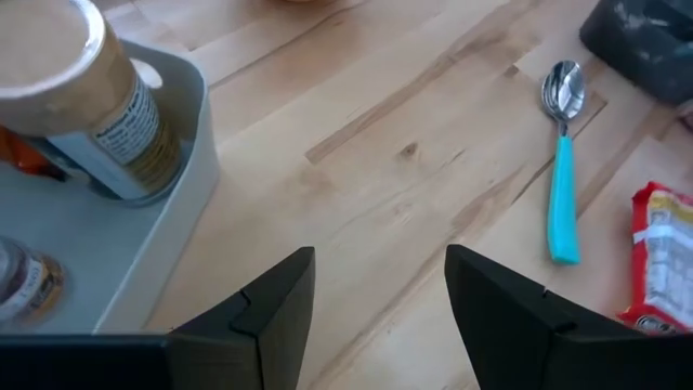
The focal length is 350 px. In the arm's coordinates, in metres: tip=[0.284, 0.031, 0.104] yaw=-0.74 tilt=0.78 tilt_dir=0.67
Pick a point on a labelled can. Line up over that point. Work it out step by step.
Labelled can: at (78, 103)
Spot straight below the gripper: (336, 307)
Offset right in the image: about -0.115 m
Offset up in the image: about 0.063 m
Image right, in the arm's axes = (cos(yaw), sin(yaw)) = (cos(-0.74), sin(-0.74)) = (0.738, -0.674)
Image up, in the arm's axes = (-sin(yaw), cos(yaw)) = (0.674, 0.738)
Move = offset right * image right + offset up * image up = -0.115 * (0.738, -0.674) + 0.063 * (0.674, 0.738) = (-0.042, 0.124) m
New position = tip + move = (0.284, 0.031) + (-0.042, 0.124) = (0.242, 0.155) m
Distance to move = sqrt((-0.042)^2 + 0.124^2) = 0.131 m
Lined up to begin with (within 0.02 m)? 0.131 >= 0.02, so no
